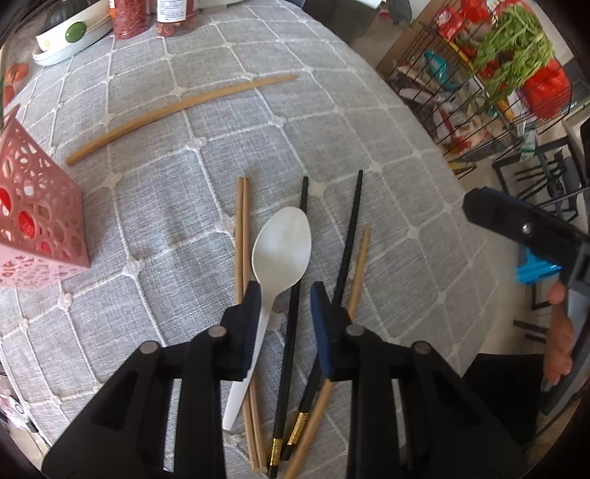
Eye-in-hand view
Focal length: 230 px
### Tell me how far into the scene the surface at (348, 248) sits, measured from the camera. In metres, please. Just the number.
0.162

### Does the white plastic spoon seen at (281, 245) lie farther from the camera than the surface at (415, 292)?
no

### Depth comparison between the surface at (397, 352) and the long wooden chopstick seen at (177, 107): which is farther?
long wooden chopstick seen at (177, 107)

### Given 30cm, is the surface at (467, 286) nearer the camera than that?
yes

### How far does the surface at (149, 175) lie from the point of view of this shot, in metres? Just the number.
0.141

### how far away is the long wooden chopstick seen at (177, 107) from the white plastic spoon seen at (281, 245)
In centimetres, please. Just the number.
14.8

